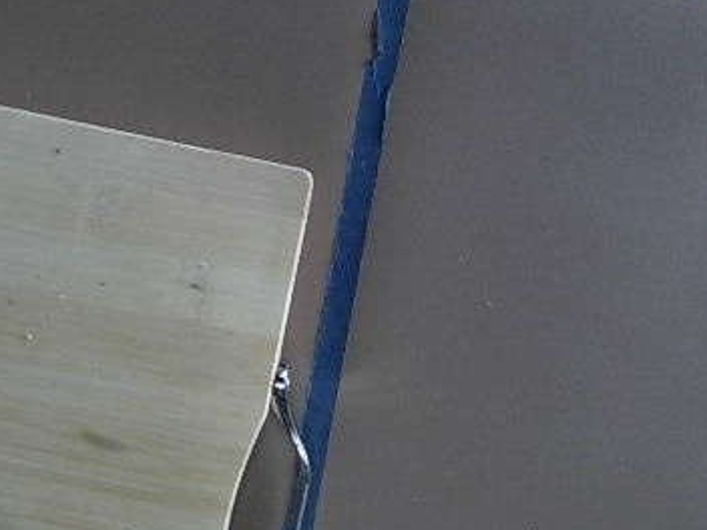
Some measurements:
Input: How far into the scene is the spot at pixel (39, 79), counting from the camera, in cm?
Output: 30.4 centimeters
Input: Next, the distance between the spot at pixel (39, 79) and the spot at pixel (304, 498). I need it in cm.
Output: 16.6 centimeters
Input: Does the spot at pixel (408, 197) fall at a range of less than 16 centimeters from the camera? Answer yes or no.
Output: no
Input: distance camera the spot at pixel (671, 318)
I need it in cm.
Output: 31.8 centimeters
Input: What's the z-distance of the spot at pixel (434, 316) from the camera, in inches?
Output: 12.4 inches
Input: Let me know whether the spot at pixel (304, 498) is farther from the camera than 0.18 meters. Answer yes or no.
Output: yes
